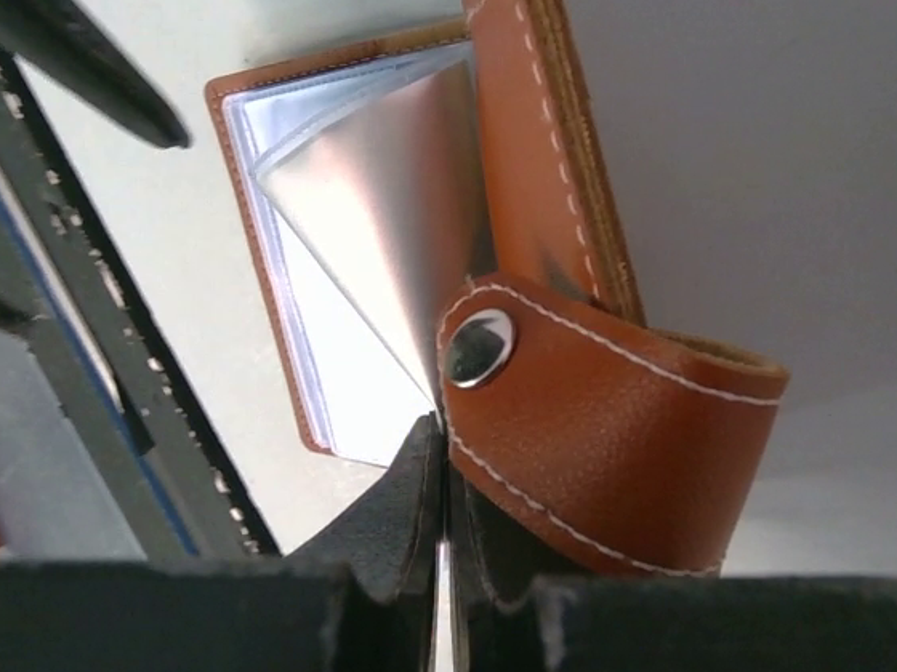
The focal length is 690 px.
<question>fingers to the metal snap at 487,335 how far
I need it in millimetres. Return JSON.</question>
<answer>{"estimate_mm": 61}</answer>
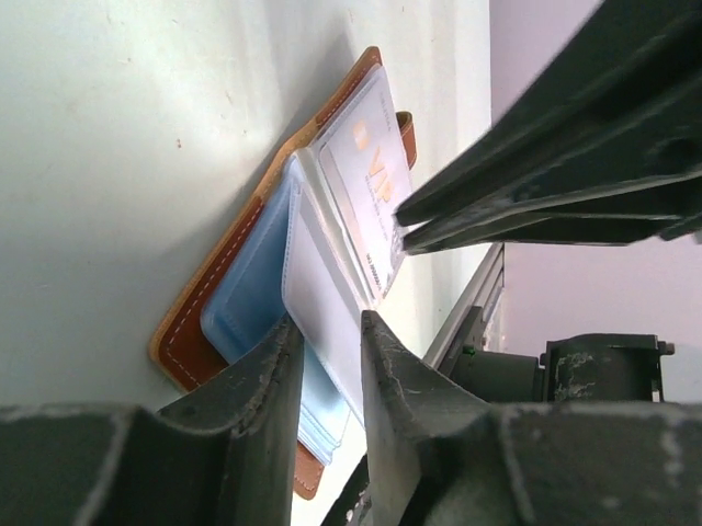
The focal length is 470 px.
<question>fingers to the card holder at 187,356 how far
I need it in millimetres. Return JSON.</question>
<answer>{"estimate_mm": 46}</answer>
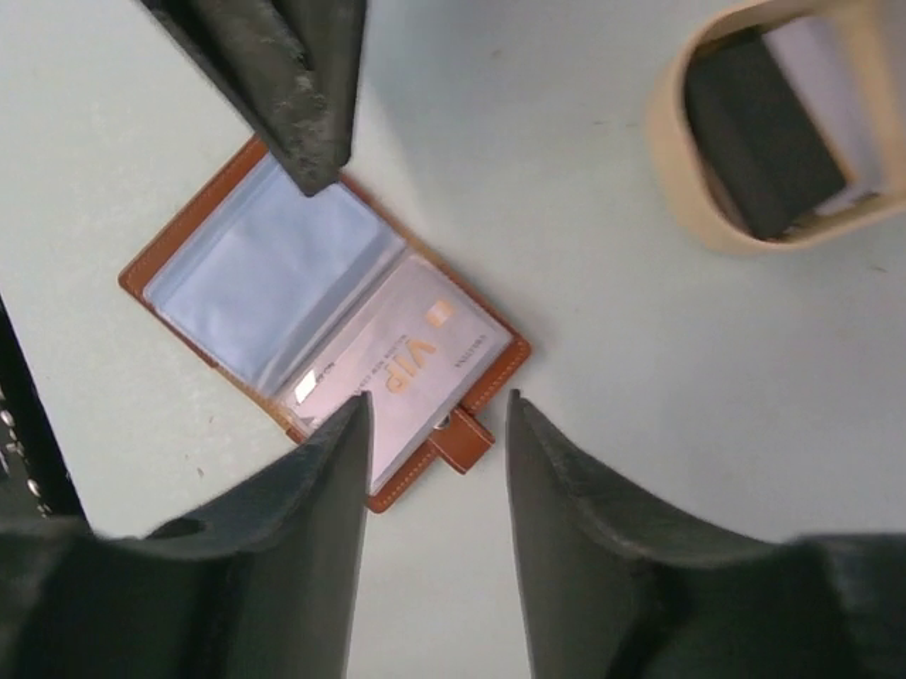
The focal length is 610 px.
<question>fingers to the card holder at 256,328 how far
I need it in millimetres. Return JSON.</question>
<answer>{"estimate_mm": 152}</answer>
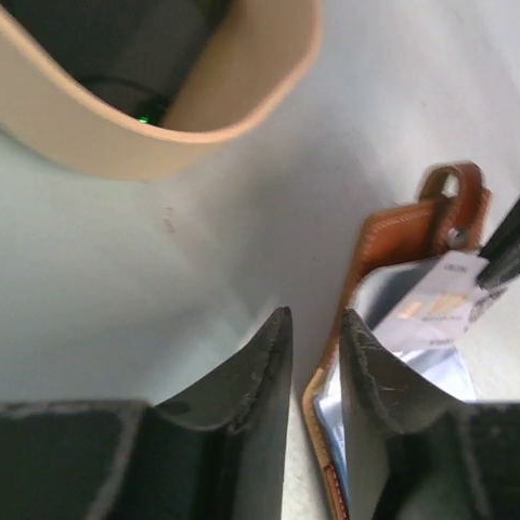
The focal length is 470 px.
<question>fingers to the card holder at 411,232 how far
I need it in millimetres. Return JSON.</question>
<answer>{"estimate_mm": 44}</answer>
